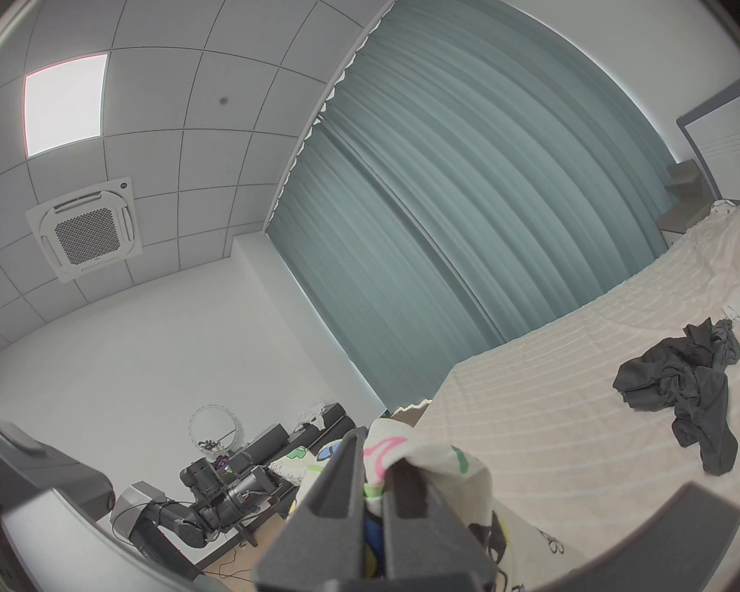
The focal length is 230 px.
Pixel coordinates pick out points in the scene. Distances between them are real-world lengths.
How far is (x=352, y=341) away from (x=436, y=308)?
3.723ft

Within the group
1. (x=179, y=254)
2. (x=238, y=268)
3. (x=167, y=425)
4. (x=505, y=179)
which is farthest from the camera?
(x=238, y=268)

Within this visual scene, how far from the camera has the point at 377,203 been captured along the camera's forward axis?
1.829 m

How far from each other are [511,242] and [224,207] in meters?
2.684

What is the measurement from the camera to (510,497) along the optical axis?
39.2 cm

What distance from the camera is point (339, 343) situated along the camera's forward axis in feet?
8.942

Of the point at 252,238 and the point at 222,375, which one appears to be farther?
the point at 252,238

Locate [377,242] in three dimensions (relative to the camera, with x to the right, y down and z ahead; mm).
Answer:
(64, -455, 1954)

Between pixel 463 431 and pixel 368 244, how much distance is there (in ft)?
5.318

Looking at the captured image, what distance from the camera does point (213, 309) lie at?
93.56 inches

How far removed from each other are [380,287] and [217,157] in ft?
6.236

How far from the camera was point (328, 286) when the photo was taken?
2515 millimetres

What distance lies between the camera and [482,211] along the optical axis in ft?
4.546

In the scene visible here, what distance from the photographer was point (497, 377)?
3.317 feet

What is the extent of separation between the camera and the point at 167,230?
179.8 cm

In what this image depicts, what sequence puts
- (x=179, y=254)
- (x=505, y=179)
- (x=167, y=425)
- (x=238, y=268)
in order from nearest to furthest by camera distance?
(x=505, y=179), (x=167, y=425), (x=179, y=254), (x=238, y=268)

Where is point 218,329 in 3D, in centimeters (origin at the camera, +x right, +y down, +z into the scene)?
(-172.8, 35.9, 229.7)

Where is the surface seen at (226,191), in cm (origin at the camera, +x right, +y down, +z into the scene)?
(-145.8, -108.3, 200.3)

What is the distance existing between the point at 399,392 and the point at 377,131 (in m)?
2.518

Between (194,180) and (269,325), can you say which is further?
(269,325)

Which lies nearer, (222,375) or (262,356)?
(222,375)

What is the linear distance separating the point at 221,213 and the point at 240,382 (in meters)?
1.858

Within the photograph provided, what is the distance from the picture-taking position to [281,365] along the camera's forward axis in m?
2.486
